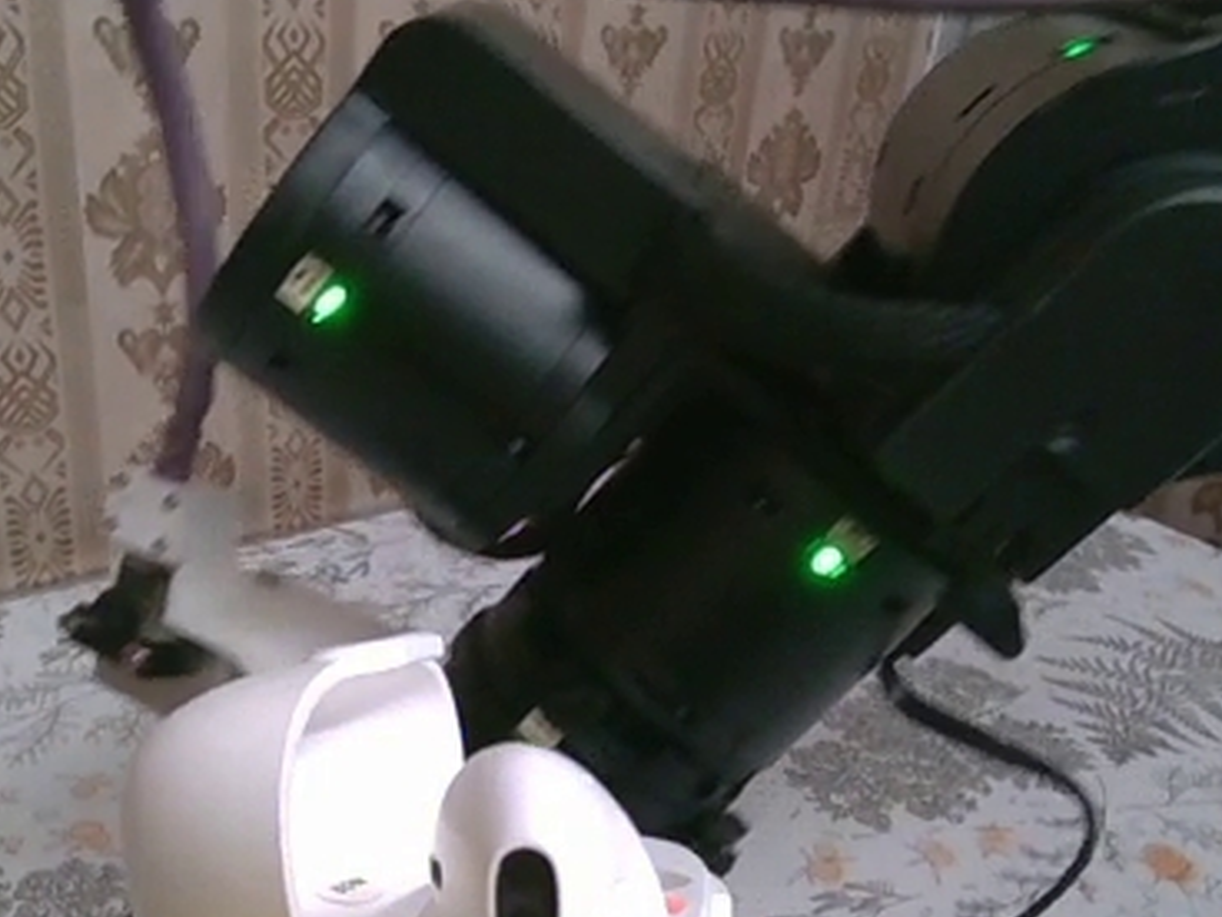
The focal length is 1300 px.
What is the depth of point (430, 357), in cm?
18.9
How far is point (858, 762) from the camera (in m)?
0.542
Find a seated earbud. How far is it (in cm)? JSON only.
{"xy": [526, 858], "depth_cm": 7.1}
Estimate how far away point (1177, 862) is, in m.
0.501
